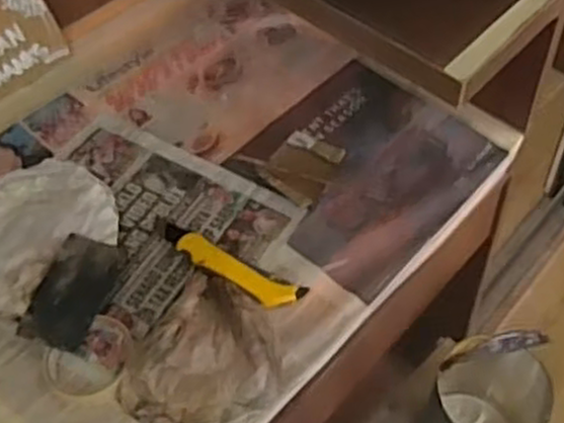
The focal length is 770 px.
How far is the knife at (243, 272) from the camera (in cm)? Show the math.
Edges: (162, 229), (302, 299)
True size parallel to the image plane: about 17.2 cm
Apparent size = sqrt((302 - 162)^2 + (299 - 229)^2) = 157 px
Depth = focal length * true size / apparent size = 770 * 17.2 / 157 = 84.4 cm
